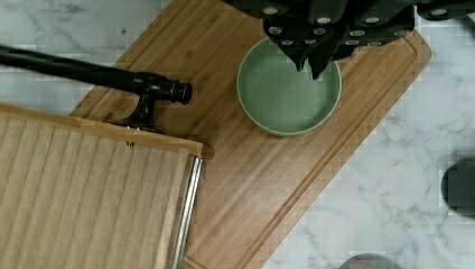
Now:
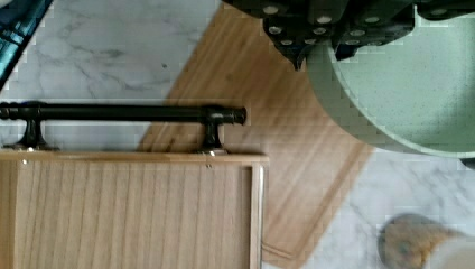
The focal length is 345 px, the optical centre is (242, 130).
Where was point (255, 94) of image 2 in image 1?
[216, 80]
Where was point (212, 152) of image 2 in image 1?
[138, 128]
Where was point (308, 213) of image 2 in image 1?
[252, 230]
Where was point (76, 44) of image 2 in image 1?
out of view
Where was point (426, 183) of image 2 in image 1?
[400, 220]
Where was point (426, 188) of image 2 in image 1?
[399, 227]
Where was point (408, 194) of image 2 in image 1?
[376, 230]
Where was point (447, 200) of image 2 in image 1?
[422, 246]
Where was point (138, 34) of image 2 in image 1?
out of view
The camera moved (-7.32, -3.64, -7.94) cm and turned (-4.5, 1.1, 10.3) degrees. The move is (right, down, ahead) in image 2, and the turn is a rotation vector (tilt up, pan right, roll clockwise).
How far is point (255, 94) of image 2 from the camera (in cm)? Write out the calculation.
Same point in image 1: (216, 80)
Lens distortion: small
With the camera's turn undone = (216, 80) rotated by (4.5, -1.1, -10.3) degrees = (198, 58)
Shift in x = 198 − 255 = -57 px
Pixels from centre = 198 − 242 = -44 px
Depth = (focal length × move right − pixels from centre × move ahead) ÷ shift = (345 × (-7.32) − (-44) × (-7.94)) ÷ (-57) = (-2525.4 − 349.36) ÷ (-57) = -2874.76 ÷ (-57) = 50.4 cm
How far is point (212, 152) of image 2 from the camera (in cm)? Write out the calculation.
Same point in image 1: (138, 128)
Lens distortion: small
With the camera's turn undone = (138, 128) rotated by (4.5, -1.1, -10.3) degrees = (130, 120)
Shift in x = 130 − 212 = -82 px
Pixels from centre = 130 − 242 = -112 px
Depth = (focal length × move right − pixels from centre × move ahead) ÷ shift = (345 × (-7.32) − (-112) × (-7.94)) ÷ (-82) = (-2525.4 − 889.28) ÷ (-82) = -3414.68 ÷ (-82) = 41.6 cm
